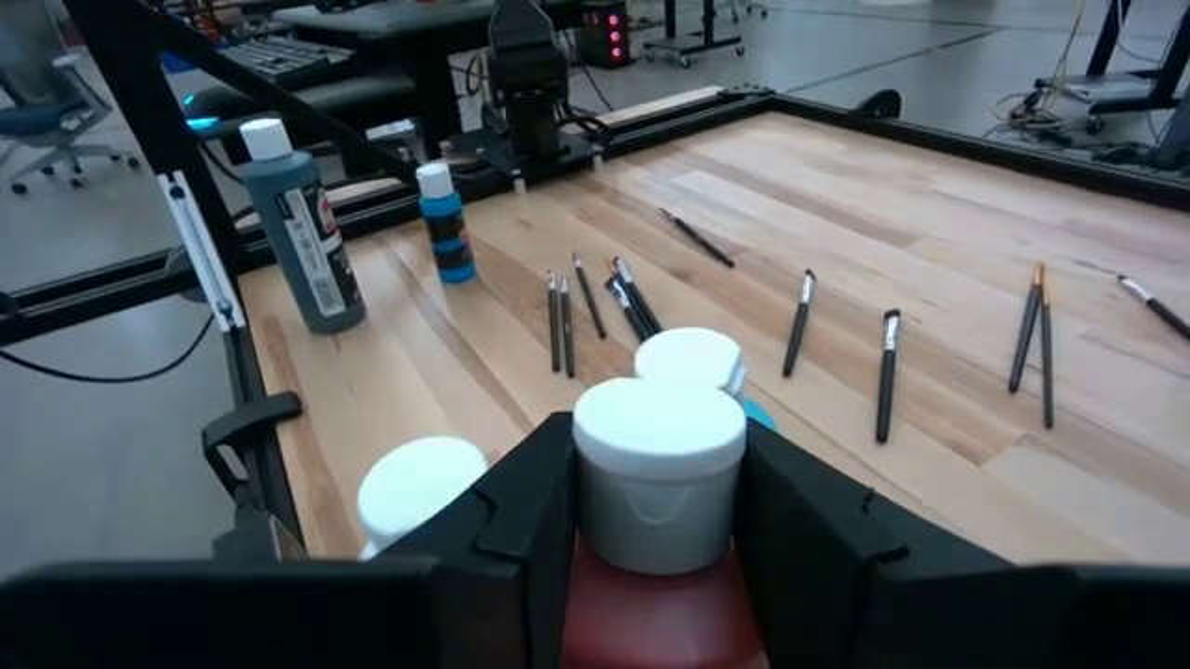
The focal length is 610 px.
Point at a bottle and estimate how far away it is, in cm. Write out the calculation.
Location: (283, 183)
Endpoints: (256, 122), (347, 327)
Size in pixels = √((347 − 256)² + (327 − 122)²) = 224 px
True size ≈ 16.1 cm
Depth = focal length × true size ÷ size in pixels = 610 × 16.1 ÷ 224 = 43.8 cm
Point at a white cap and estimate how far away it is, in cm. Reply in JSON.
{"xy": [266, 138], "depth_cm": 40.9}
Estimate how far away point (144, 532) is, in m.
1.410
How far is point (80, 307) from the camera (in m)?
0.541
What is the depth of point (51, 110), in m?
3.505
